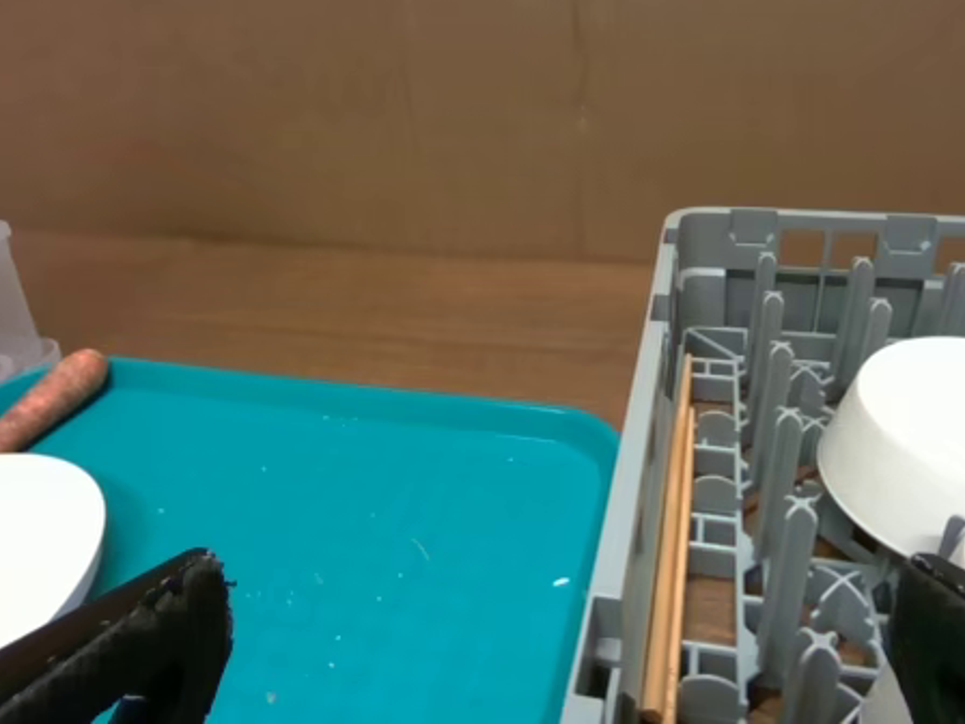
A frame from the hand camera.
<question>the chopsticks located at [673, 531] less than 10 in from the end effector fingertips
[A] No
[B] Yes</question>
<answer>[B] Yes</answer>
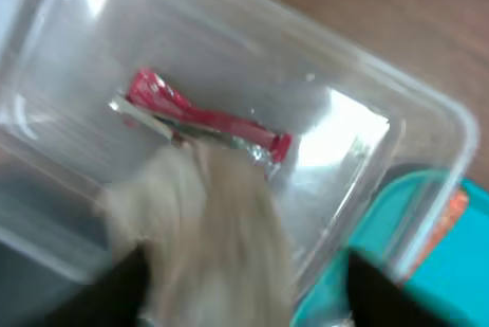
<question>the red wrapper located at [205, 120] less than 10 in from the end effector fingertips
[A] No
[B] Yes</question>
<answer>[B] Yes</answer>
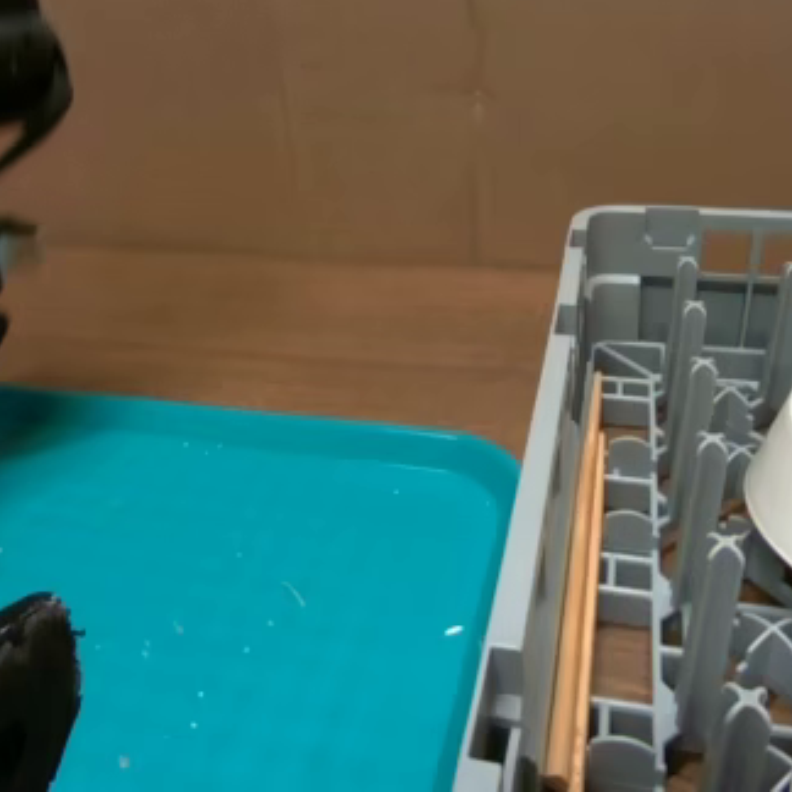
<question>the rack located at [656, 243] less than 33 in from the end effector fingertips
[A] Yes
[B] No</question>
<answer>[A] Yes</answer>
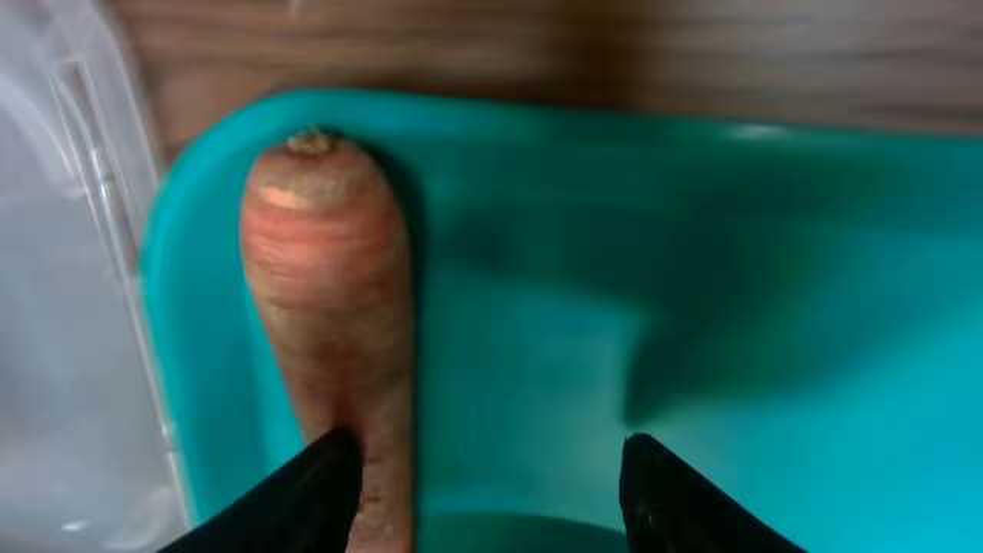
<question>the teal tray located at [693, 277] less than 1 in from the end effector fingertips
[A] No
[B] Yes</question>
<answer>[A] No</answer>
